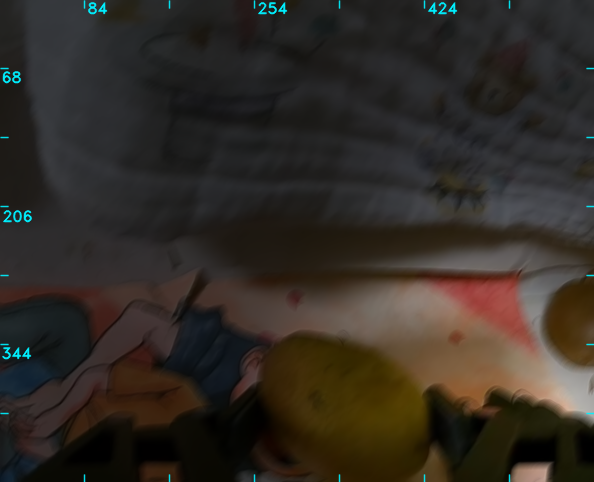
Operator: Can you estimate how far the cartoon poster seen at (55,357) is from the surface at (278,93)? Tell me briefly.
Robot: I'd say 0.157 metres.
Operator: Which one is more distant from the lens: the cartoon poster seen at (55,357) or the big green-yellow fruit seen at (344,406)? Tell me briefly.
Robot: The cartoon poster is the more distant one.
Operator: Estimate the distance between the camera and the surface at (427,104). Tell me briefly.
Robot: I'd estimate 0.114 metres.
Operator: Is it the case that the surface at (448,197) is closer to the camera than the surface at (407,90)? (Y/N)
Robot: N.
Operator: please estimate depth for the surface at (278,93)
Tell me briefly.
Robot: I'd estimate 0.083 metres.
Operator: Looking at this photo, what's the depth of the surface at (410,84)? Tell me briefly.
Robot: Its depth is about 0.106 metres.
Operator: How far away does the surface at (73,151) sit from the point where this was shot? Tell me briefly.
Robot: Depth: 0.072 metres.
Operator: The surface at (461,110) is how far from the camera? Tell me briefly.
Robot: Somewhere near 0.121 metres.
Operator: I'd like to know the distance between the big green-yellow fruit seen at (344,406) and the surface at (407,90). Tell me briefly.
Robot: Best guess: 0.100 metres.
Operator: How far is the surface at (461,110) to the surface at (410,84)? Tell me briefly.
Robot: About 0.028 metres apart.
